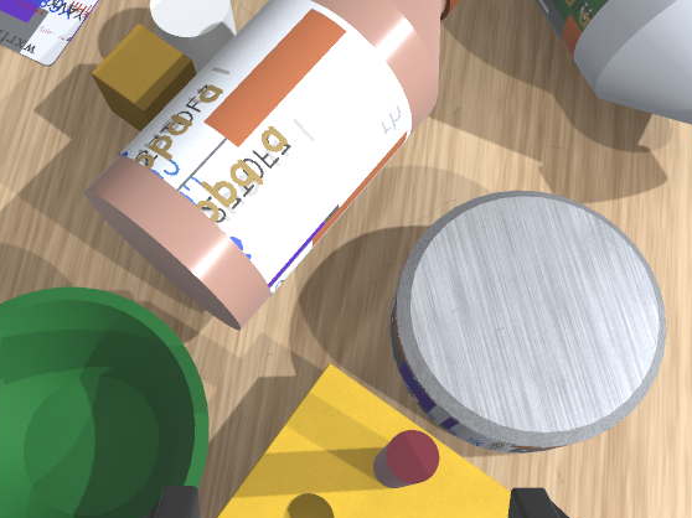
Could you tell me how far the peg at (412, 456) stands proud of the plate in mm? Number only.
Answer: 53
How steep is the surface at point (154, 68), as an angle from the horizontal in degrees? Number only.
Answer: 0
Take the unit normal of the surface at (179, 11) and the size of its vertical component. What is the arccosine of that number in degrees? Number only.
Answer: 0
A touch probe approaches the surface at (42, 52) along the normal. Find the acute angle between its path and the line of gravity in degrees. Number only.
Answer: 0
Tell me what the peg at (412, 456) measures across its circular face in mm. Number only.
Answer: 13
